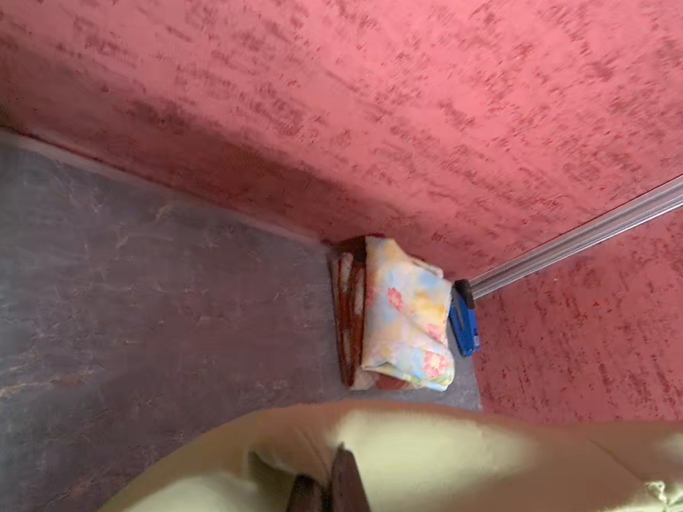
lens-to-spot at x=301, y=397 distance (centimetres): 56.3
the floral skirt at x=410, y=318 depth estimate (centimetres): 67.7
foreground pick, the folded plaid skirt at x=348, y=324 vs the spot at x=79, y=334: spot at x=79, y=334
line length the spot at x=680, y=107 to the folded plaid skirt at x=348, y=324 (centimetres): 54.4
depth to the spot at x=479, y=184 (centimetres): 64.2
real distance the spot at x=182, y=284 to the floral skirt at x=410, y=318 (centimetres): 37.7
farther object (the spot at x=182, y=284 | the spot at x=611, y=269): spot at x=611, y=269
